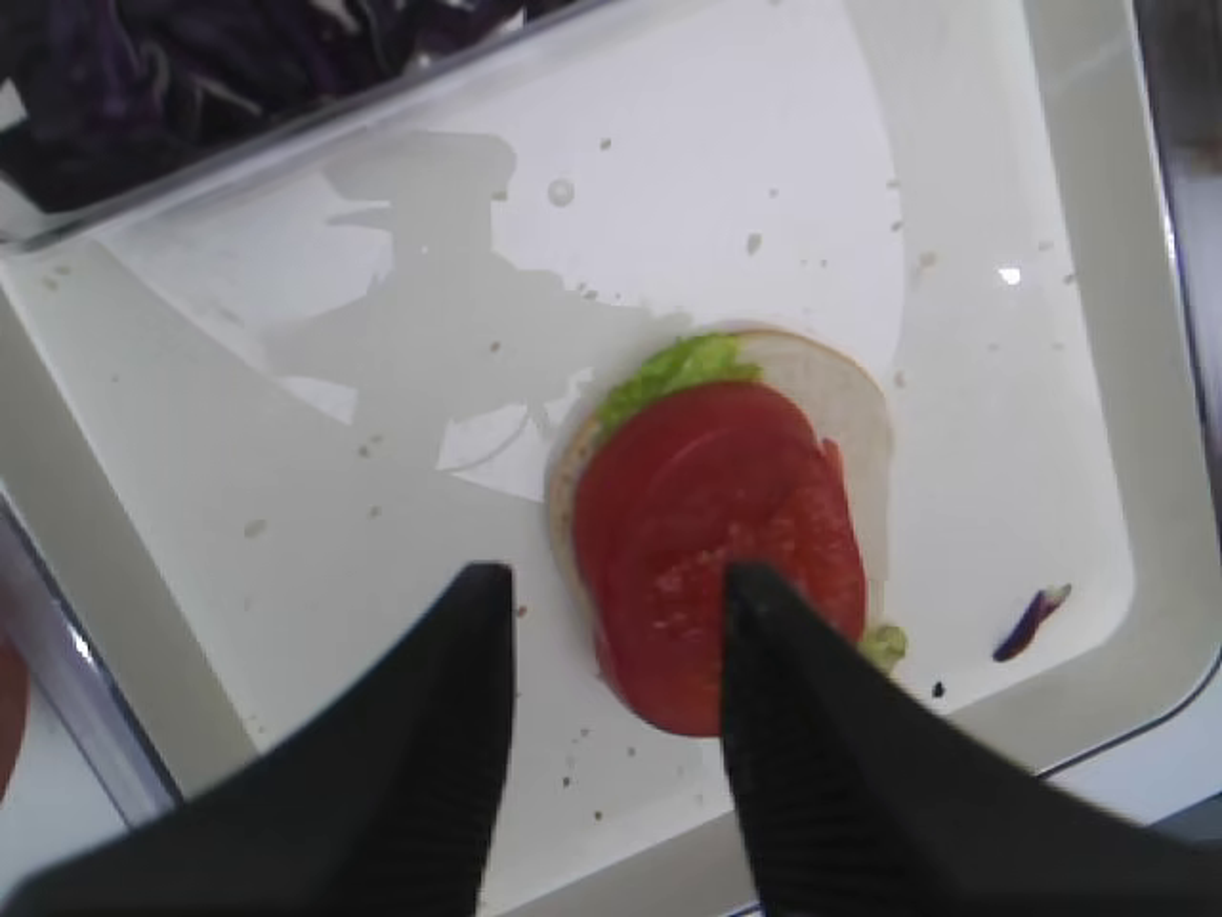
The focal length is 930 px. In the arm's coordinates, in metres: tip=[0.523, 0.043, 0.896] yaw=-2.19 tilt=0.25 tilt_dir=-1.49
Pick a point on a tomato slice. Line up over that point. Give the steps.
Tomato slice: pixel (694, 495)
Where the gripper would land: (527, 438)
Offset right in the picture ≈ 0.032 m
Offset up in the picture ≈ -0.007 m
Picture right, in the arm's axes = (cos(yaw), sin(yaw)) = (cos(-2.19), sin(-2.19)) = (-0.580, -0.814)
Picture up, in the arm's axes = (-sin(yaw), cos(yaw)) = (0.814, -0.580)
Move = offset right × picture right + offset up × picture up = 0.032 × (-0.580, -0.814) + (-0.007) × (0.814, -0.580) = (-0.024, -0.022) m
Goal = tip + move = (0.523, 0.043) + (-0.024, -0.022) = (0.499, 0.021) m
Length of the move = √((-0.024)² + (-0.022)²) = 0.033 m
Lined up before moving (within 0.02 m)? 0.033 ≥ 0.02, so no
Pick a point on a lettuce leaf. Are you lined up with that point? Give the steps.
Lettuce leaf: pixel (694, 362)
Where the gripper would land: (527, 438)
Offset right in the picture ≈ 0.036 m
Offset up in the picture ≈ 0.021 m
Picture right, in the arm's axes = (cos(yaw), sin(yaw)) = (cos(-2.19), sin(-2.19)) = (-0.580, -0.814)
Picture up, in the arm's axes = (-sin(yaw), cos(yaw)) = (0.814, -0.580)
Move = offset right × picture right + offset up × picture up = 0.036 × (-0.580, -0.814) + 0.021 × (0.814, -0.580) = (-0.004, -0.041) m
Goal = tip + move = (0.523, 0.043) + (-0.004, -0.041) = (0.519, 0.002) m
Length of the move = √((-0.004)² + (-0.041)²) = 0.041 m
Lined up (within 0.02 m)? 0.041 ≥ 0.02, so no
